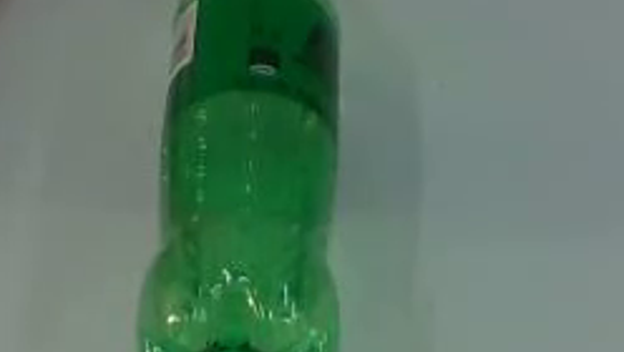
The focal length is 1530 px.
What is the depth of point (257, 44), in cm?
51.2
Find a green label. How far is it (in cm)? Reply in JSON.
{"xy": [257, 36], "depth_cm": 51.4}
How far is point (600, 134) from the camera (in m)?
0.570
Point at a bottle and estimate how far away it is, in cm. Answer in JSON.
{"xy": [242, 308], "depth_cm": 45.0}
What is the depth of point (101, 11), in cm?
61.9
